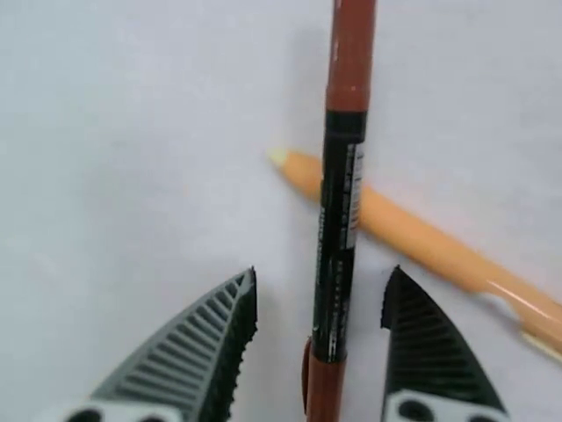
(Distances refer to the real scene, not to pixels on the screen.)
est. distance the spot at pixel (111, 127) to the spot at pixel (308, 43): 8 cm
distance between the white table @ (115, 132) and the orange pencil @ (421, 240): 12 cm
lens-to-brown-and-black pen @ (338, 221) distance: 12 cm
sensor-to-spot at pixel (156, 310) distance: 17 cm
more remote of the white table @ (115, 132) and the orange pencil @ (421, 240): The white table
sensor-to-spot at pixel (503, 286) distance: 12 cm
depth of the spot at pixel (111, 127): 15 cm
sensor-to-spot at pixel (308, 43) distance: 12 cm
